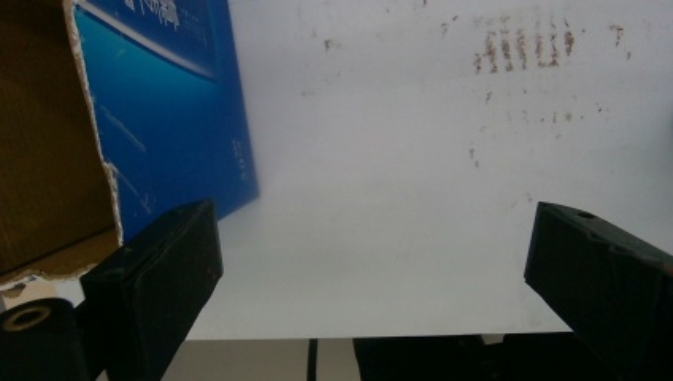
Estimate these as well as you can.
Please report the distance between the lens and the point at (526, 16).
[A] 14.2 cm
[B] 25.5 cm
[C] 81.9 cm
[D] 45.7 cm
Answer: B
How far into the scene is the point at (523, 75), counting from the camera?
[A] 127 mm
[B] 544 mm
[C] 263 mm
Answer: C
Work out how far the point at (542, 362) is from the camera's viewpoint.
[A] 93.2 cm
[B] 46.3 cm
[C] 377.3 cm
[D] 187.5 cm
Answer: B
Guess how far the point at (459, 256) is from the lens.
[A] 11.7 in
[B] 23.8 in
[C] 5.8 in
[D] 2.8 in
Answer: A
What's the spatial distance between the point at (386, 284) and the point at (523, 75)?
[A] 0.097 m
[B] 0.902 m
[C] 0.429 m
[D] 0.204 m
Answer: D
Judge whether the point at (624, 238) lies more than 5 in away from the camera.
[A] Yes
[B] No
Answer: B
